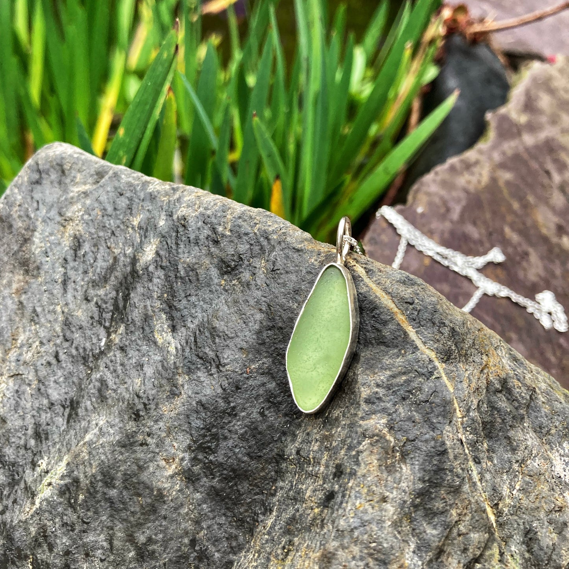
(1) Estimate depth: the silver bail.
[a] 7.6 cm
[b] 14.5 cm
Solution: [b]
(2) camera to the sea glass pendant distance pls
[a] 13.9 cm
[b] 27.5 cm
[c] 54.5 cm
Solution: [a]
(3) What depth does the camera see point [254, 452] at?
[a] 14.4 cm
[b] 30.8 cm
Solution: [a]
(4) What is the distance between the camera and the silver bezel setting?
[a] 13.7 cm
[b] 24.5 cm
Solution: [a]
